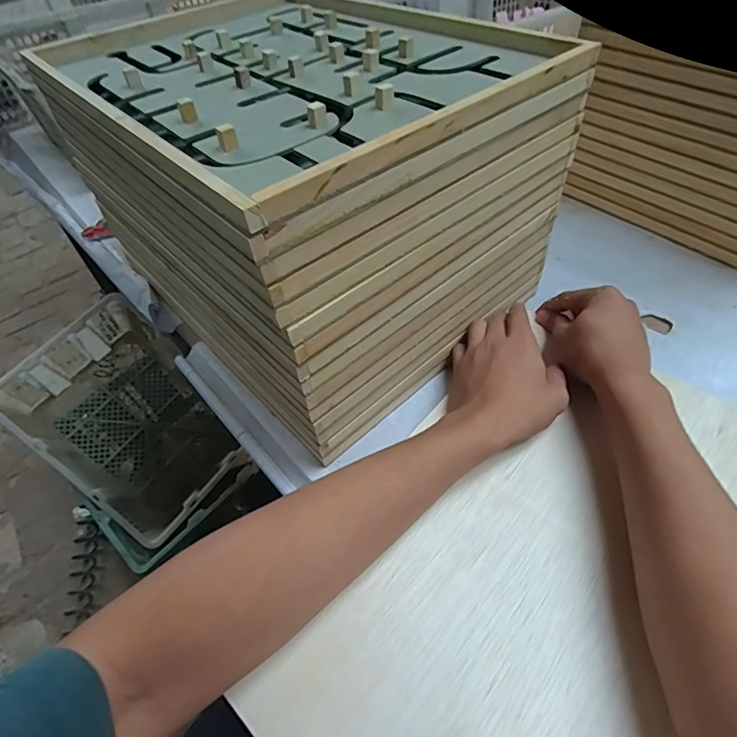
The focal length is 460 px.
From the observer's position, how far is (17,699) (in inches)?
7.25

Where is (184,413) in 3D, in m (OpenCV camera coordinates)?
(-0.492, 0.120, 1.250)

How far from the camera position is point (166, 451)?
124.0 cm

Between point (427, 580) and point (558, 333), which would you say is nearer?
point (427, 580)

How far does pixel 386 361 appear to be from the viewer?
0.367 meters

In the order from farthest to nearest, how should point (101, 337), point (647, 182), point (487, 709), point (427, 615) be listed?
1. point (101, 337)
2. point (647, 182)
3. point (427, 615)
4. point (487, 709)

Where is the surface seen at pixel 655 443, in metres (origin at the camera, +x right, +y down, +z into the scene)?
(0.180, 0.047, 0.293)

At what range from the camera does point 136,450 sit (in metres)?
1.202

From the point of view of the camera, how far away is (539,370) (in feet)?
1.178

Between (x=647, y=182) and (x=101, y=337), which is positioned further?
(x=101, y=337)

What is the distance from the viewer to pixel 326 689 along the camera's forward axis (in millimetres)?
277

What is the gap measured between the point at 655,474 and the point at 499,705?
160mm

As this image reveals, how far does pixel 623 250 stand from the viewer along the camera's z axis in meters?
0.555

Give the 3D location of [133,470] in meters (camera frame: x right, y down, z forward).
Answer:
(-0.605, 0.262, 1.204)

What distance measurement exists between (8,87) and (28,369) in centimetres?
57.3

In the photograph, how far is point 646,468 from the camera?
289mm

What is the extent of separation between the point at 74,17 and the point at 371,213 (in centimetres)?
97.6

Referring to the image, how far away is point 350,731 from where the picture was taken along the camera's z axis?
26.3cm

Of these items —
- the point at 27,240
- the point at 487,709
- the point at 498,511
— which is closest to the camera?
the point at 487,709

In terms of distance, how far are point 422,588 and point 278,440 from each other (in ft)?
0.595

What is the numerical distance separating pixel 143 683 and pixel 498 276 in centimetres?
37.7

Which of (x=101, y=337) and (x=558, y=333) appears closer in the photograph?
(x=558, y=333)

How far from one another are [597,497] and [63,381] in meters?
1.218
